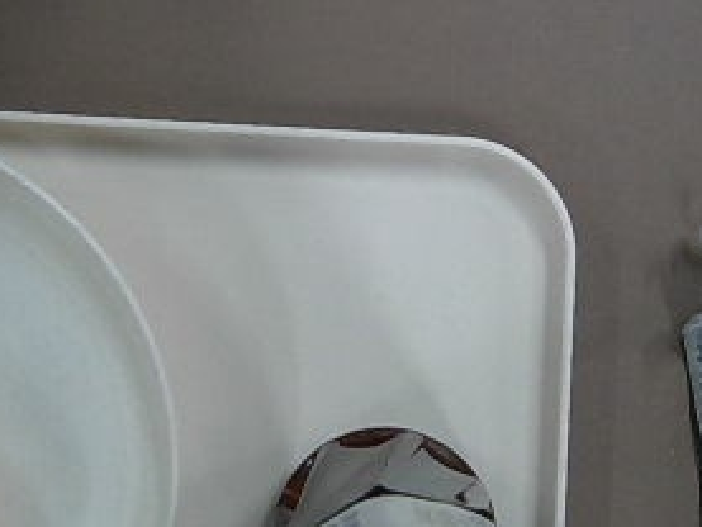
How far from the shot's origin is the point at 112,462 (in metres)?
0.346

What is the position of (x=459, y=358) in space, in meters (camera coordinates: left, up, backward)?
(-0.033, -0.029, -0.354)

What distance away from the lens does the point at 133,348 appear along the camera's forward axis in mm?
338

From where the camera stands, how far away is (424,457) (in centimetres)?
31.7

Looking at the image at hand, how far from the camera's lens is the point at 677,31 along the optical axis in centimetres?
35.7

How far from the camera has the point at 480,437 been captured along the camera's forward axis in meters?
0.354

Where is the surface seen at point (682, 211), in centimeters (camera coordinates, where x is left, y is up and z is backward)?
(-10.1, 1.6, -35.7)

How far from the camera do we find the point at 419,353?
35.4cm

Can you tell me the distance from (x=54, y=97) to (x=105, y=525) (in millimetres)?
128

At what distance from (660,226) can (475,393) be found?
0.076m

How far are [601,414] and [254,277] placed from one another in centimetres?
11.3

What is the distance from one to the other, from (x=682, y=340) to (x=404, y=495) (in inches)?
4.55

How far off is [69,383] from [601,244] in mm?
165

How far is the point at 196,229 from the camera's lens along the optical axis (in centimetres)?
35.2

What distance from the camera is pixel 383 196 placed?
0.353 meters

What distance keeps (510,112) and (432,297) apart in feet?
0.201

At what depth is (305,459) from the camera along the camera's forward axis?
1.137ft

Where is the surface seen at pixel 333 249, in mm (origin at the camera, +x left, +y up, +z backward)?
(5, 4, -353)
